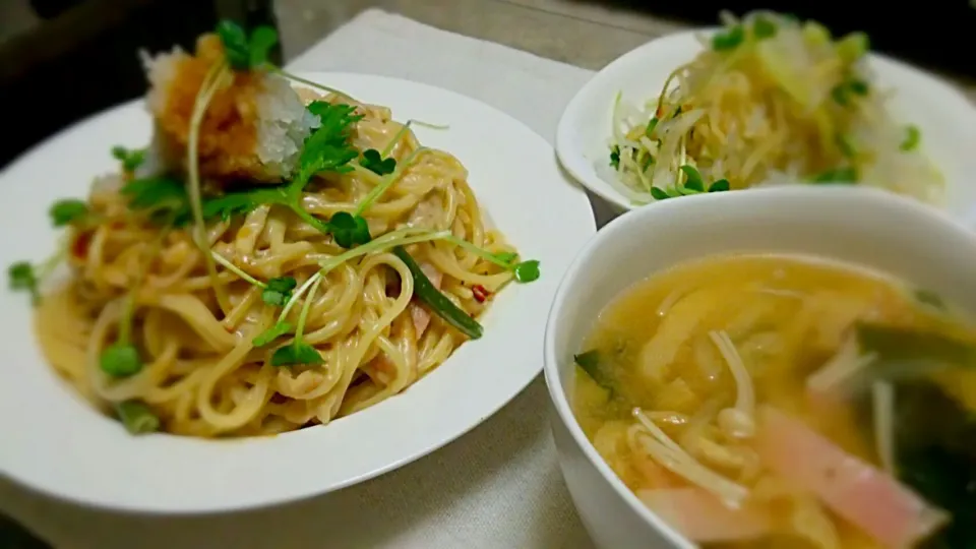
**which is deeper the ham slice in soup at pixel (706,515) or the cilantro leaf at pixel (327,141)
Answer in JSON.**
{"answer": "cilantro leaf"}

